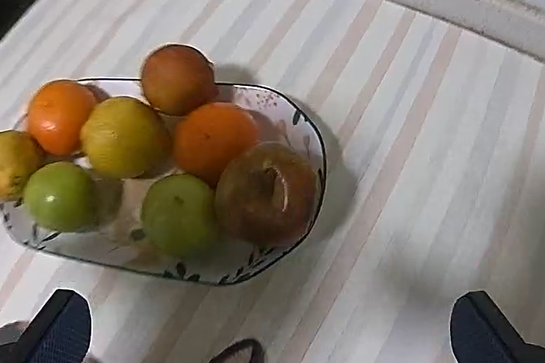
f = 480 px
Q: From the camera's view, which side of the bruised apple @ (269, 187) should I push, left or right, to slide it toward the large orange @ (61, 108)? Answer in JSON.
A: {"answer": "right"}
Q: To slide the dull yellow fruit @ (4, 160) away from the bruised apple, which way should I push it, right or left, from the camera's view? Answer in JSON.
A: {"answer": "left"}
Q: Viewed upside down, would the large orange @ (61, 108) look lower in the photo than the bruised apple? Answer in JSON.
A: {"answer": "yes"}
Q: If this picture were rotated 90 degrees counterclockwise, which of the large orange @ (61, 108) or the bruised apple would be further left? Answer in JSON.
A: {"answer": "the large orange"}
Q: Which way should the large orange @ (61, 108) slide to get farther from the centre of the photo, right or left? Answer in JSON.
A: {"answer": "left"}
